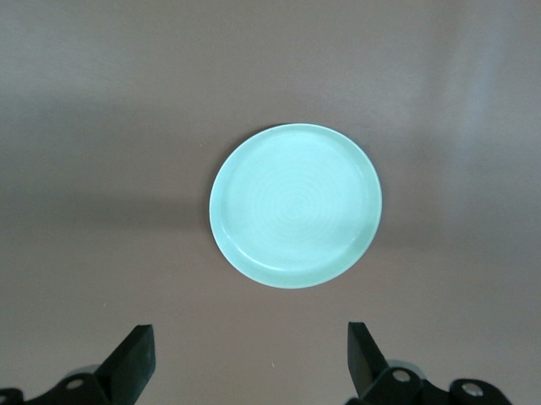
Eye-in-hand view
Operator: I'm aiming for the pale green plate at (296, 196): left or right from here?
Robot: Right.
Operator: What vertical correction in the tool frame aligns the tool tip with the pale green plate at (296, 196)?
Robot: 5.6 centimetres up.
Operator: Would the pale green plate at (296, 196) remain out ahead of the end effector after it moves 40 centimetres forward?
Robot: No.
